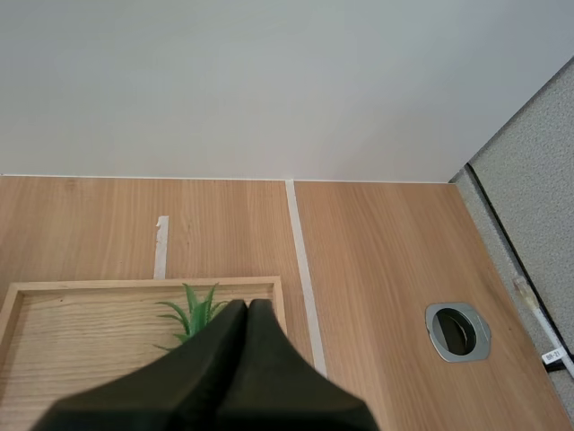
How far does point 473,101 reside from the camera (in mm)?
398

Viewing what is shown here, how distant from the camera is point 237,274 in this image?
399 millimetres

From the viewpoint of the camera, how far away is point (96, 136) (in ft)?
1.236

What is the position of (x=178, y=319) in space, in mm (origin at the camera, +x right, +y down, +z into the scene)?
(-104, 95, 327)

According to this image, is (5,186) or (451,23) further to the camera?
(5,186)

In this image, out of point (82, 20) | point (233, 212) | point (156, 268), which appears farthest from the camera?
point (233, 212)

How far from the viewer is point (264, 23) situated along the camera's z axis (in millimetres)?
289

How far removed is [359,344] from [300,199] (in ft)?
0.649

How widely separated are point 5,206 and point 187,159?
0.689 ft

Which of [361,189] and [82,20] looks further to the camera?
[361,189]

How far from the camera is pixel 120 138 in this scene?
385mm

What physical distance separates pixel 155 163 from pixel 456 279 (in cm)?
41.0

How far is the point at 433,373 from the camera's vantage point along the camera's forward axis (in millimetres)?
377

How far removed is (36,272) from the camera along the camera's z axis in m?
0.360

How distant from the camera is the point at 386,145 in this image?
0.447 metres

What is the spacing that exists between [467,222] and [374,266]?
0.582 ft

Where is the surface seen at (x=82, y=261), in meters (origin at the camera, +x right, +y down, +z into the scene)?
(-0.225, 0.046, 0.374)

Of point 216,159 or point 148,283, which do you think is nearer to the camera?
point 148,283

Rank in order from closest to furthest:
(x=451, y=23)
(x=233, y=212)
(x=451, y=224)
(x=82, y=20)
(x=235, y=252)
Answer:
1. (x=82, y=20)
2. (x=451, y=23)
3. (x=235, y=252)
4. (x=233, y=212)
5. (x=451, y=224)

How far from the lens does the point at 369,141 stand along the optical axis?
438mm

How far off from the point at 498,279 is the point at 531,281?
4.0 cm

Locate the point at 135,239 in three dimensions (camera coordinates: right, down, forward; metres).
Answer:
(-0.177, 0.023, 0.400)

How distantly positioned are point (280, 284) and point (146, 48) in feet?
0.844
